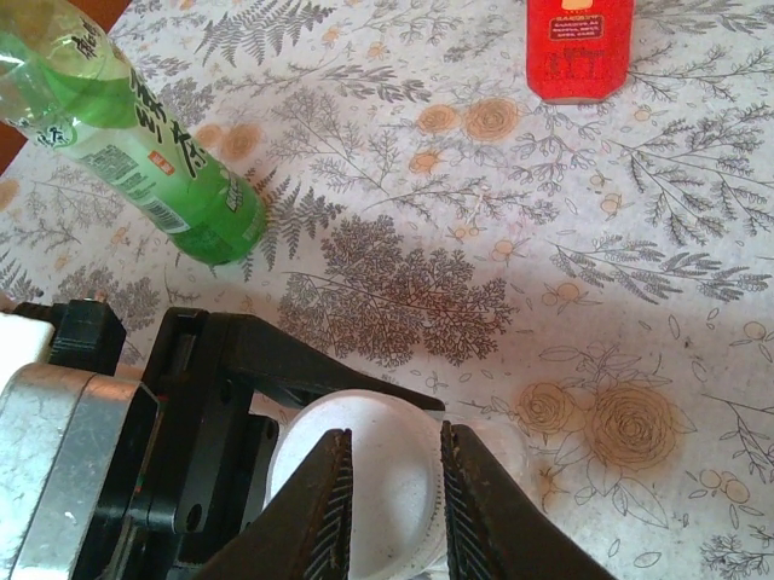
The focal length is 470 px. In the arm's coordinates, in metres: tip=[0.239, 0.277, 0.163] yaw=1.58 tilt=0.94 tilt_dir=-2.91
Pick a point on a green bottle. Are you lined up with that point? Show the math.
Green bottle: pixel (145, 157)
Going straight down, the gripper lands at: (399, 452)
Error right in the image ≈ -0.159 m
Error up in the image ≈ 0.167 m
Image right, in the arm's axes = (cos(yaw), sin(yaw)) = (cos(1.58), sin(1.58)) = (-0.009, 1.000)
Image up, in the arm's axes = (-sin(yaw), cos(yaw)) = (-1.000, -0.009)
Move = error right × image right + error up × image up = -0.159 × (-0.009, 1.000) + 0.167 × (-1.000, -0.009) = (-0.166, -0.161) m
Goal = tip + move = (0.239, 0.277) + (-0.166, -0.161) = (0.073, 0.116) m
Length of the move = √((-0.166)² + (-0.161)²) = 0.231 m
Lined up (within 0.02 m)? 0.231 ≥ 0.02, so no
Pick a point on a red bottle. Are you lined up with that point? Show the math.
Red bottle: pixel (578, 48)
Going straight down, the gripper lands at: (399, 452)
Error right in the image ≈ 0.080 m
Error up in the image ≈ 0.235 m
Image right, in the arm's axes = (cos(yaw), sin(yaw)) = (cos(1.58), sin(1.58)) = (-0.009, 1.000)
Image up, in the arm's axes = (-sin(yaw), cos(yaw)) = (-1.000, -0.009)
Move = error right × image right + error up × image up = 0.080 × (-0.009, 1.000) + 0.235 × (-1.000, -0.009) = (-0.236, 0.078) m
Goal = tip + move = (0.239, 0.277) + (-0.236, 0.078) = (0.003, 0.355) m
Length of the move = √((-0.236)² + 0.078²) = 0.249 m
Lined up (within 0.02 m)? 0.249 ≥ 0.02, so no
